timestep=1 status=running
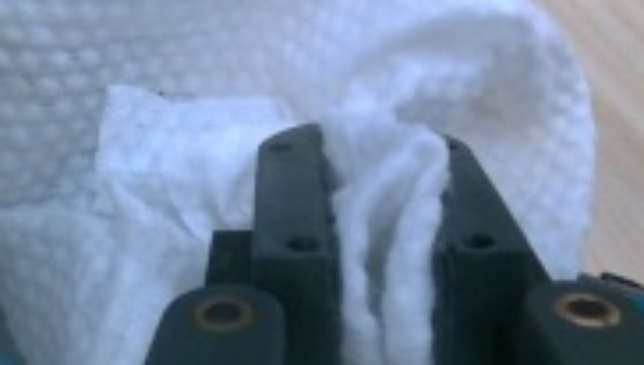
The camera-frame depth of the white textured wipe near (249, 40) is 4in.
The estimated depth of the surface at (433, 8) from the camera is 4in.
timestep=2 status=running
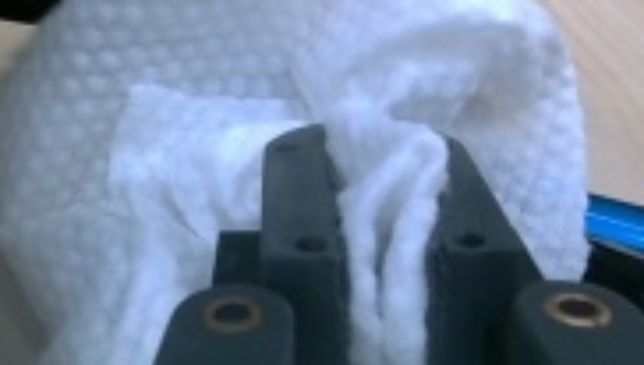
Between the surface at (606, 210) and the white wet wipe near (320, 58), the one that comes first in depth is the white wet wipe near (320, 58).
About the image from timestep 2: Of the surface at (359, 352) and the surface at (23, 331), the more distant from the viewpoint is the surface at (23, 331).
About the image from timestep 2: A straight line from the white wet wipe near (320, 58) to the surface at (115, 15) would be 1in long.
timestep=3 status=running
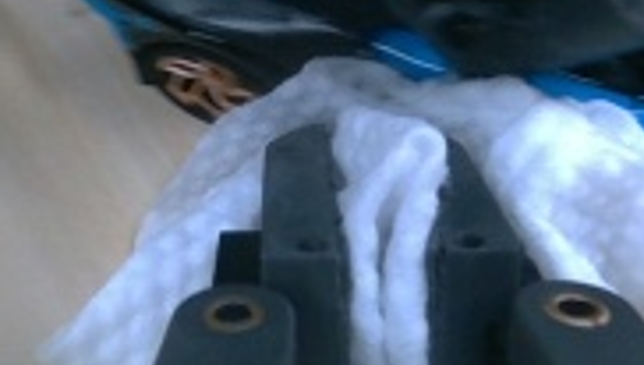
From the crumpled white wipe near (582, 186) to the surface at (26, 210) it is 3in.
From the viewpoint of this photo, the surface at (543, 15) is 3in away.
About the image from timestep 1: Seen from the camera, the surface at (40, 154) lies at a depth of 4in.
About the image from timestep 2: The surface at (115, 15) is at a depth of 4in.
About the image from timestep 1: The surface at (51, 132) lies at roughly 4in from the camera.
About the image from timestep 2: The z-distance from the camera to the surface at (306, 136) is 4in.
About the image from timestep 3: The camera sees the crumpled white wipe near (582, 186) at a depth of 3in.
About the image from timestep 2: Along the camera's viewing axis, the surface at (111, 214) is 4in out.
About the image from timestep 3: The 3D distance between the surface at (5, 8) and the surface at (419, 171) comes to 4in.
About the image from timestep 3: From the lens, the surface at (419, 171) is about 3in away.
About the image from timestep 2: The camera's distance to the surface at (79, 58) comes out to 4in.
